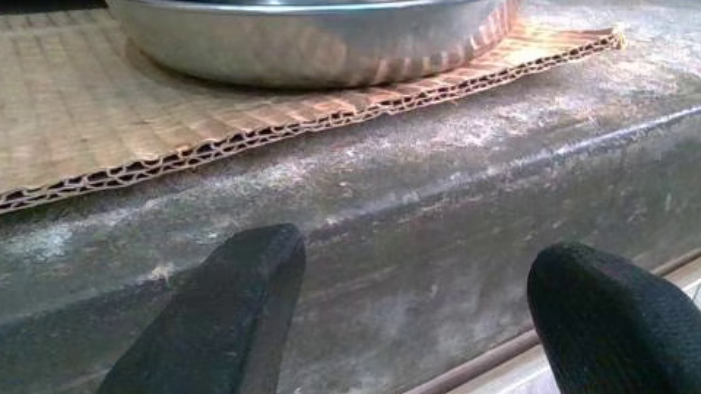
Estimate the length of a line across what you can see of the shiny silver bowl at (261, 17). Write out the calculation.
Actual size ≈ 12.5 cm
Opposite edges: (120, 21), (520, 10)
Size in the image = √((520 − 120)² + (21 − 10)²) = 400 px
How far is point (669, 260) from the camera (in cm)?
24.4
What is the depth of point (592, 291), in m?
0.08
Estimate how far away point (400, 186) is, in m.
0.15
